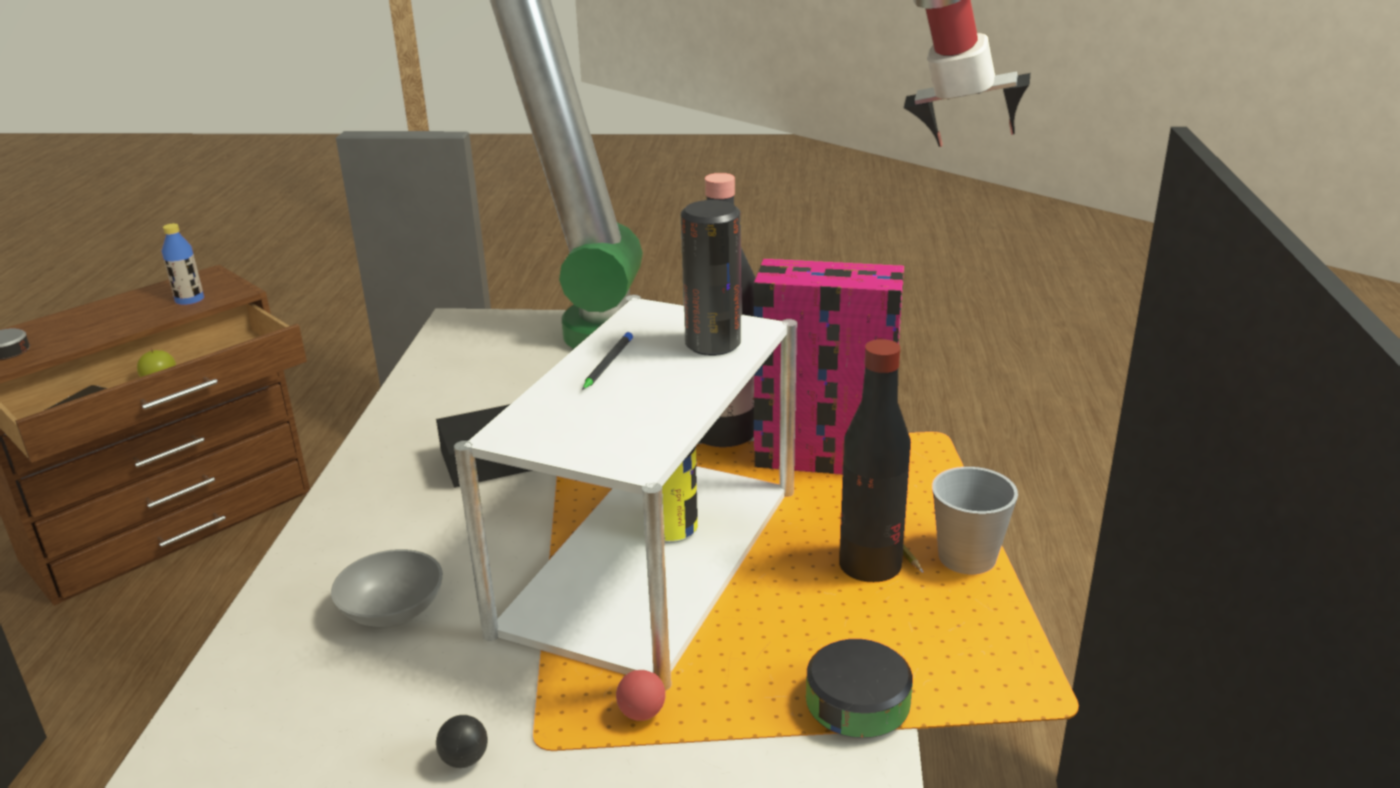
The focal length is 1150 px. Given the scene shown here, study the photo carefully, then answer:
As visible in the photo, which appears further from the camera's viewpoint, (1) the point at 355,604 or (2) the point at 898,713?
(1) the point at 355,604

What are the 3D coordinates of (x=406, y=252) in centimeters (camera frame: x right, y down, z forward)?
(-68.3, -32.9, 267.8)

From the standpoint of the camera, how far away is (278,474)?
2.769 metres

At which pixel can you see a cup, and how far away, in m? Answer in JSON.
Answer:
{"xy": [967, 529], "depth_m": 1.049}

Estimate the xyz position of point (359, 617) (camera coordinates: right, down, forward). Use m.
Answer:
(-0.298, 0.196, 1.008)

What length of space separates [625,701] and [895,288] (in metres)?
0.480

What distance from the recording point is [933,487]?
1073mm

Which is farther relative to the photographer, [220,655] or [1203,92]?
[1203,92]

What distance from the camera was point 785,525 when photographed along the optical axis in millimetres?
1159

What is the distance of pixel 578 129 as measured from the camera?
4.597 feet

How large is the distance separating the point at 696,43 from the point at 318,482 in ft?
15.931

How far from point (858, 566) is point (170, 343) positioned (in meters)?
1.991

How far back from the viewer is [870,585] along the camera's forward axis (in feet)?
3.516

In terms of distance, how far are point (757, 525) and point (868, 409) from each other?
20.3 cm

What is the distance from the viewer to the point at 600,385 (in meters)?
1.012

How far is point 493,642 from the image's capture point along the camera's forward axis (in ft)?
3.340

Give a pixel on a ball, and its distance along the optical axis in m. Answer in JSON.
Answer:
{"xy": [461, 741], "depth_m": 0.870}

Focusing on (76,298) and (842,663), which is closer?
(842,663)

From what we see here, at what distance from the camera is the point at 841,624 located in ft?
3.361
